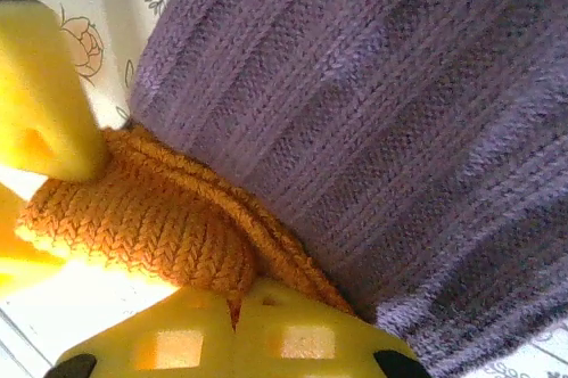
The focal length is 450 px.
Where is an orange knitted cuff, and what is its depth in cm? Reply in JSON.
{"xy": [161, 216], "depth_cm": 8.5}
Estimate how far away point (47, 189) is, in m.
0.09
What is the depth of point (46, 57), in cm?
8.2
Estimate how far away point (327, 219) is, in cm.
8.1
